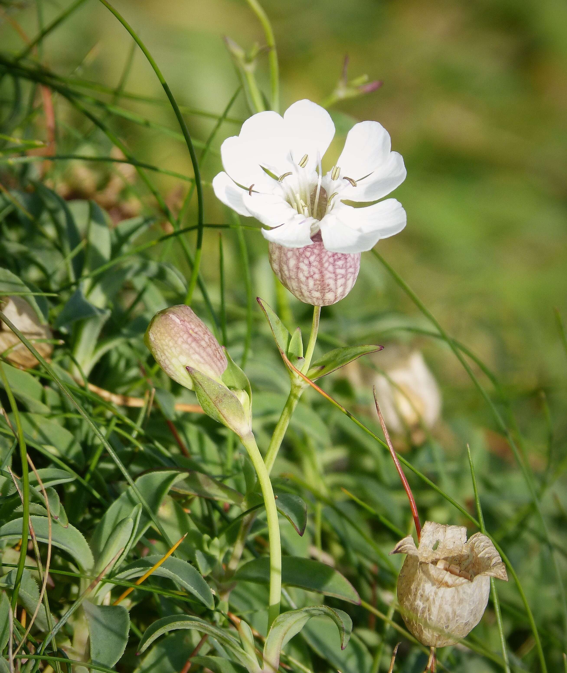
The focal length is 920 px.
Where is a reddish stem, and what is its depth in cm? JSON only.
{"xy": [399, 469], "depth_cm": 12.6}
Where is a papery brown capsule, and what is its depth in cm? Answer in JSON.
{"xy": [446, 581], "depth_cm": 11.8}
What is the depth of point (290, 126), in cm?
12.7
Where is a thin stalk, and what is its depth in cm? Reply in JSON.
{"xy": [271, 526], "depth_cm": 11.6}
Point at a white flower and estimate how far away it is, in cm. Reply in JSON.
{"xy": [301, 185], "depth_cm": 13.1}
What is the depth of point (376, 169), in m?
0.127
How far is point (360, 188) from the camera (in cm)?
12.8
